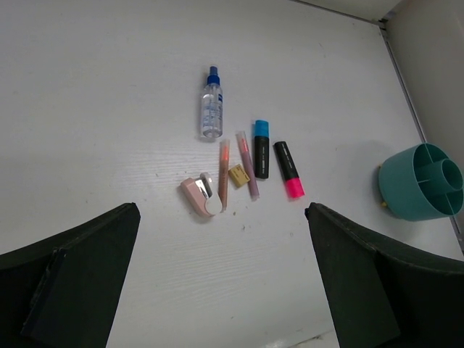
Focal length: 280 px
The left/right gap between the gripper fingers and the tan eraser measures 15 millimeters right.
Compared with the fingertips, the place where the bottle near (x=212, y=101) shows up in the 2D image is higher.
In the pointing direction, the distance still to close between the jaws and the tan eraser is 204 millimeters.
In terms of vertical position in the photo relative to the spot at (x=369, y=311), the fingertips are further up.
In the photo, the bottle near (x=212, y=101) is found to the left of the gripper.
